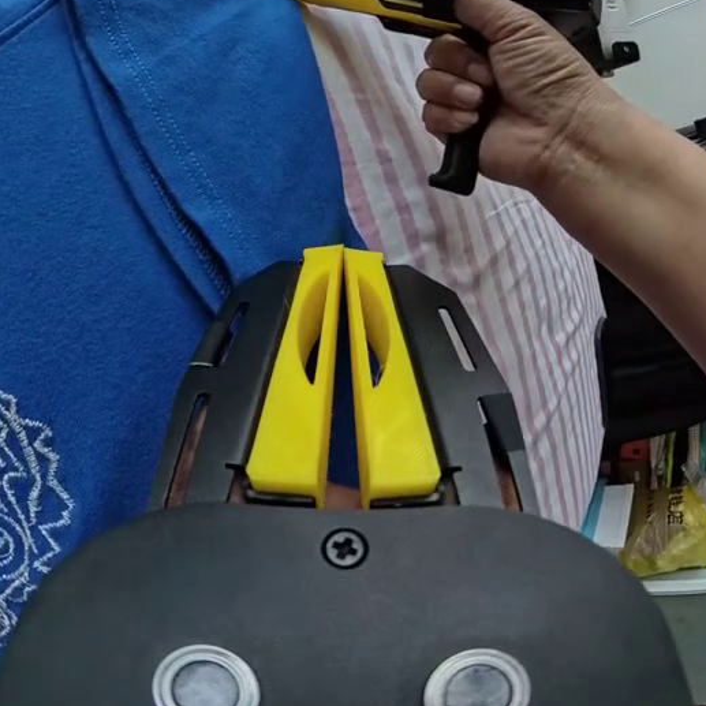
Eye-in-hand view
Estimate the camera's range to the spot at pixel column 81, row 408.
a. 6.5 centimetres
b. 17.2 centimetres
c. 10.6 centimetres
c. 10.6 centimetres
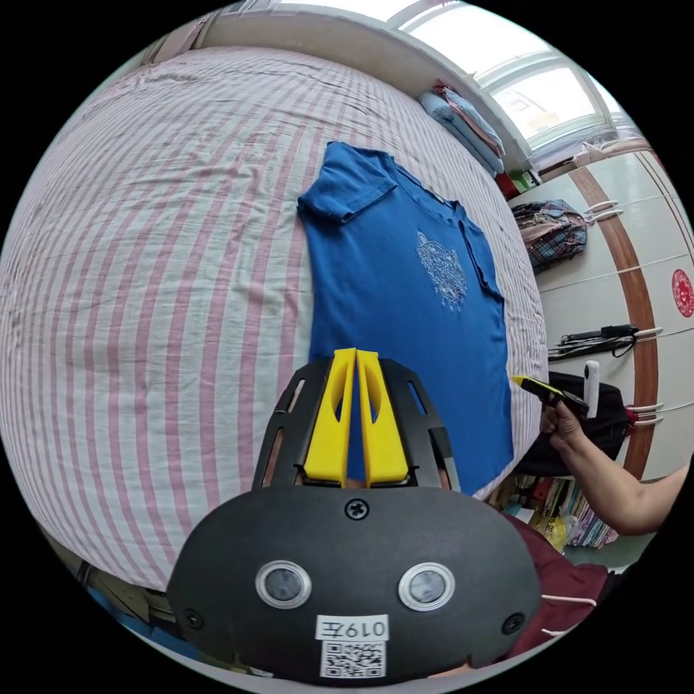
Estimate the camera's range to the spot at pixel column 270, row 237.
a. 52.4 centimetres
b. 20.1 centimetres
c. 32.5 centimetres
b. 20.1 centimetres
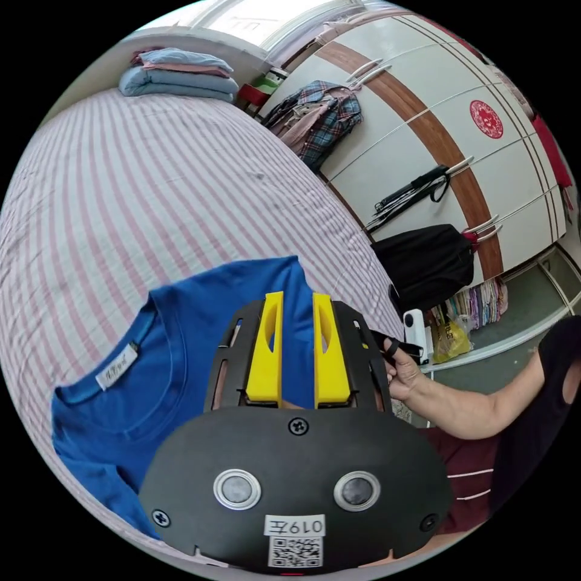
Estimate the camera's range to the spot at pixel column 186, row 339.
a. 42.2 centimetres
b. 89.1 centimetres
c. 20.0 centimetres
c. 20.0 centimetres
